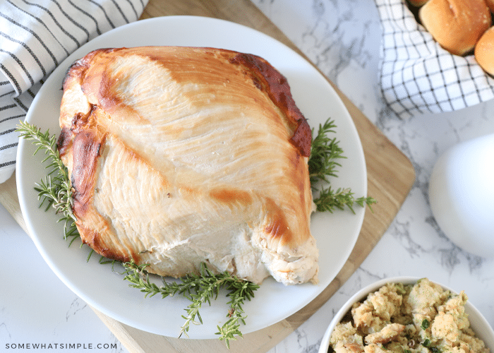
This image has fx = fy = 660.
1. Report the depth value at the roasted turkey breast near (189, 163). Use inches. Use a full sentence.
The distance between the lens and the roasted turkey breast near (189, 163) is 20.3 in.
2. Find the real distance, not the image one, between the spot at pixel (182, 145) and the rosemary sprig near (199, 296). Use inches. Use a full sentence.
The distance of the spot at pixel (182, 145) from the rosemary sprig near (199, 296) is about 5.0 in.
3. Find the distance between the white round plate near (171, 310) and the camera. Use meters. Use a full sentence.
The white round plate near (171, 310) sits 0.558 m from the camera.
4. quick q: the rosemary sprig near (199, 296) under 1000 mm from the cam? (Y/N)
Y
